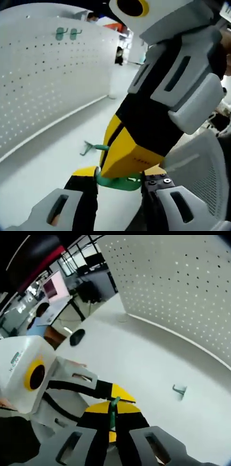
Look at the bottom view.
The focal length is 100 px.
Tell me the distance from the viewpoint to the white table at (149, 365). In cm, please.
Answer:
30.6
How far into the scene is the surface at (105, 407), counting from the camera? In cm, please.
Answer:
8.8
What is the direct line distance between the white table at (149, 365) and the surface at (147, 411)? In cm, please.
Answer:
14.0
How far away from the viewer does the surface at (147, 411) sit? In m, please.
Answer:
0.234
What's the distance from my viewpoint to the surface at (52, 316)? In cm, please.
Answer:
55.3
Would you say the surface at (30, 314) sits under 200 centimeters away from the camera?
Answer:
no
